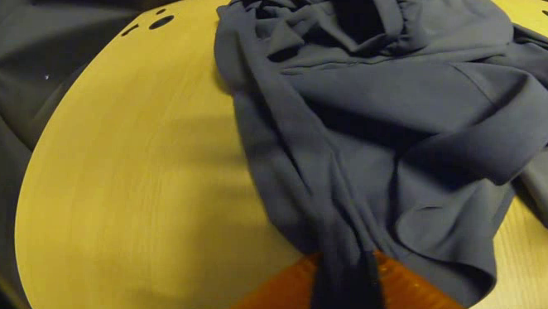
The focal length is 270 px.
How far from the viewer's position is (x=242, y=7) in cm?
26.0

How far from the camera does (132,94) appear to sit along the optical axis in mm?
303

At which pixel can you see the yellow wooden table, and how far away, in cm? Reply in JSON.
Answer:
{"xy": [136, 173], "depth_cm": 22.0}

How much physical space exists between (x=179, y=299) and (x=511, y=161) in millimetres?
220

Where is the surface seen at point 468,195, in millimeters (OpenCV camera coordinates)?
(107, 28, 119)

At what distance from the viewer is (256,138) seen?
19.2 centimetres

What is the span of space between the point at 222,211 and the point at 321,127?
0.306 ft

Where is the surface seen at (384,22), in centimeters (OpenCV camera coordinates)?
(7.6, -11.3, 16.3)

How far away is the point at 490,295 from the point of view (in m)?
0.093

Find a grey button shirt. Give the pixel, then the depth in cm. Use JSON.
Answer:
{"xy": [400, 106], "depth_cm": 14.0}

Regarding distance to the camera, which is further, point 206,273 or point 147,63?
point 147,63

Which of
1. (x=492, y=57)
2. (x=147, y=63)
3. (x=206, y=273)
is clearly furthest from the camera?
(x=147, y=63)

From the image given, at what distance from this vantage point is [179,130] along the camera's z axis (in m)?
0.238

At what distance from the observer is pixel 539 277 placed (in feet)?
0.272

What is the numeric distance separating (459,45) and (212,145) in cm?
24.7

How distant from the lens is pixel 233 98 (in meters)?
0.229

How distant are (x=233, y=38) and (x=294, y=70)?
0.081 meters

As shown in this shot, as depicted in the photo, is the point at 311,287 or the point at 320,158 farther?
the point at 320,158

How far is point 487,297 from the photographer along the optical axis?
9.3 cm
